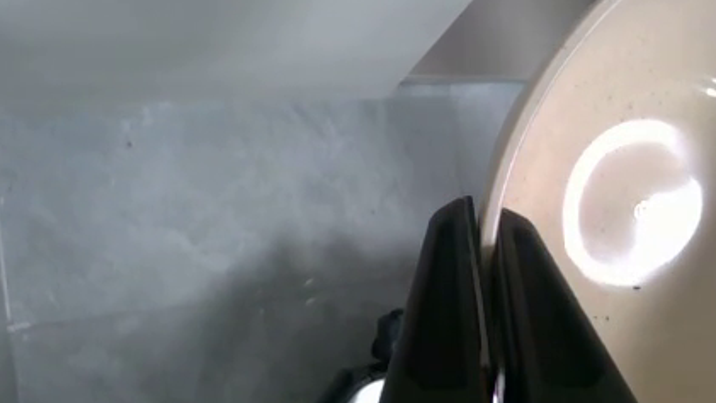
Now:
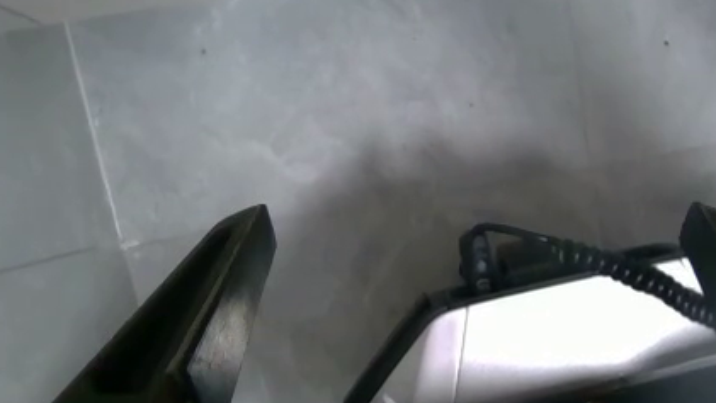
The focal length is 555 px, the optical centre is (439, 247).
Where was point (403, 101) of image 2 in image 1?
[315, 203]
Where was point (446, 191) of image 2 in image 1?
[348, 283]
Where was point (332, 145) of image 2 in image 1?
[247, 238]
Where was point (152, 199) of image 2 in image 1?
[53, 281]
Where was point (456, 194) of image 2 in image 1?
[357, 287]
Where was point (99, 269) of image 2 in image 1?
out of view
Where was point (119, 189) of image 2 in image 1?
[18, 269]
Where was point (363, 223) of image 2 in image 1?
[270, 310]
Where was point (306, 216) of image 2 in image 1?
[216, 302]
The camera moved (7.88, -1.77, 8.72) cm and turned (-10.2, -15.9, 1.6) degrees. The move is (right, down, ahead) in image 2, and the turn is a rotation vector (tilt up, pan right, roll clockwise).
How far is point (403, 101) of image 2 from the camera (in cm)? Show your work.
Same point in image 1: (315, 203)
Lens distortion: small
Corrected for the turn = (315, 203) rotated by (10.2, 15.9, -1.6) degrees = (468, 104)
Parallax in x = 468 - 403 = 65 px
Pixels from centre = 468 - 439 = 29 px
Depth = (focal length * move right - pixels from centre * move ahead) / parallax = (555 * 7.88 - 29 * 8.72) / 65 = (4373.4 - 252.88) / 65 = 4120.52 / 65 = 63.4 cm
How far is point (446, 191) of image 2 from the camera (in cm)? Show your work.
Same point in image 1: (348, 283)
Lens distortion: small
Corrected for the turn = (348, 283) rotated by (10.2, 15.9, -1.6) degrees = (503, 184)
Parallax in x = 503 - 446 = 57 px
Pixels from centre = 503 - 439 = 64 px
Depth = (focal length * move right - pixels from centre * move ahead) / parallax = (555 * 7.88 - 64 * 8.72) / 57 = (4373.4 - 558.08) / 57 = 3815.32 / 57 = 66.9 cm
